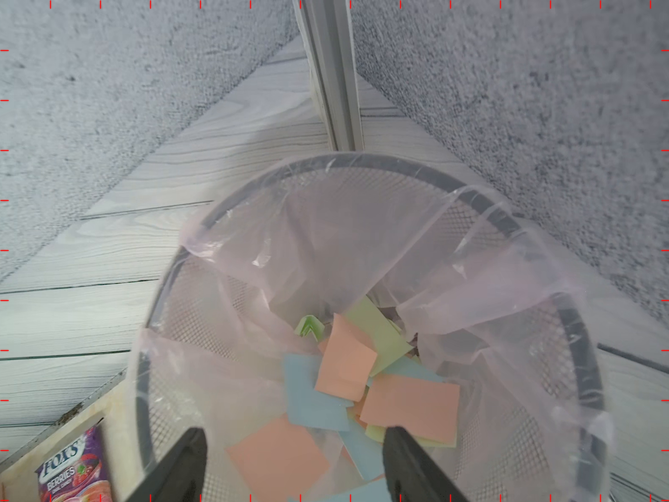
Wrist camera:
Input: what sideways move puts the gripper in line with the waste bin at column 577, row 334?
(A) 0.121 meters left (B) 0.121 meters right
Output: B
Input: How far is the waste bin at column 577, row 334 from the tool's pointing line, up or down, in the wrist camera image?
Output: 0.009 meters up
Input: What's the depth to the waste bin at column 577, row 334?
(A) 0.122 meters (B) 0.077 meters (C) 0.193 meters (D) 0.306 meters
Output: A
